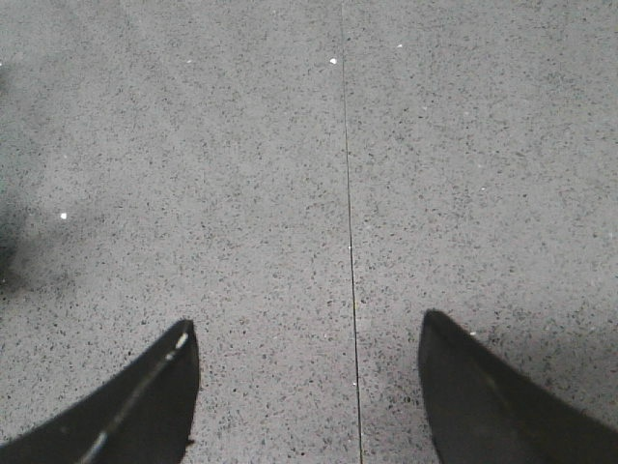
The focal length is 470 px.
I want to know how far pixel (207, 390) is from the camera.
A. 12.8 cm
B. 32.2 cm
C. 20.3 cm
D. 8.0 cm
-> B
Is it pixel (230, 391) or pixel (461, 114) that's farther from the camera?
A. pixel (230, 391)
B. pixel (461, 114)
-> B
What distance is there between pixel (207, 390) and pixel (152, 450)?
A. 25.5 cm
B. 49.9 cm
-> A
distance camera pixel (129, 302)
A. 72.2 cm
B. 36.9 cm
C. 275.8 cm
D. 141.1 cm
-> B
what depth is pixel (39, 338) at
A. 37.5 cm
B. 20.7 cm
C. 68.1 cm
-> A
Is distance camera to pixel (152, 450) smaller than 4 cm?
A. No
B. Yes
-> A
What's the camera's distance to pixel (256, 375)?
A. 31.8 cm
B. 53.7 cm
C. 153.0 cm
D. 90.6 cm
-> A
